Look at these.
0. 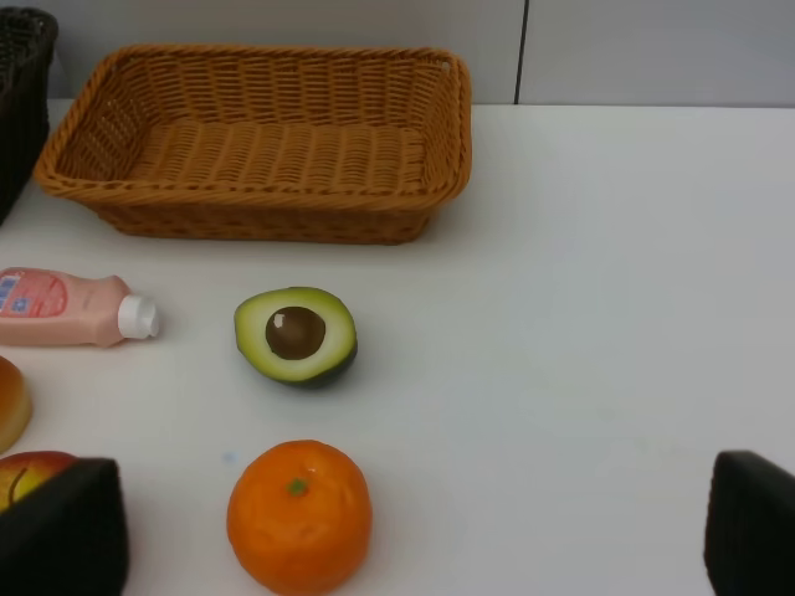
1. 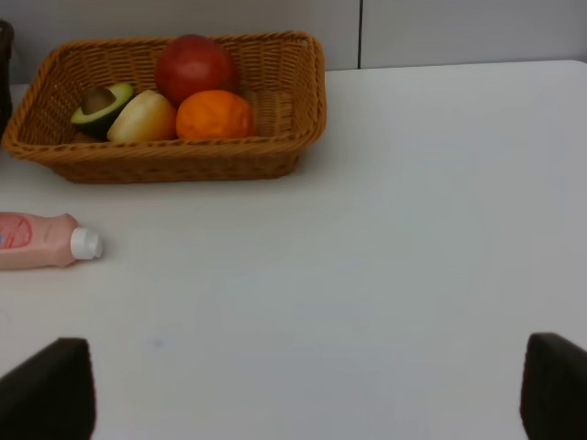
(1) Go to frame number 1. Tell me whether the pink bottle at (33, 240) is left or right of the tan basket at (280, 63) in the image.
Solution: left
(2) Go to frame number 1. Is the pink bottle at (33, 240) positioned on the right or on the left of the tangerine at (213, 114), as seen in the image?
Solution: left
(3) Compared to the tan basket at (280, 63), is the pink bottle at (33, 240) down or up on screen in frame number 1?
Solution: down
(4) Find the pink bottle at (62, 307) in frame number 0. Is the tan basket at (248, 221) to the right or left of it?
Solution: right
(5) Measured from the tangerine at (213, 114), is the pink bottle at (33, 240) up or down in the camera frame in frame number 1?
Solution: down
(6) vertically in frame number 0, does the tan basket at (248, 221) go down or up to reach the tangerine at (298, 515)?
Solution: down
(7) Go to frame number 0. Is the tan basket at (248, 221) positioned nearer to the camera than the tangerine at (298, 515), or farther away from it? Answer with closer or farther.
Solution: farther
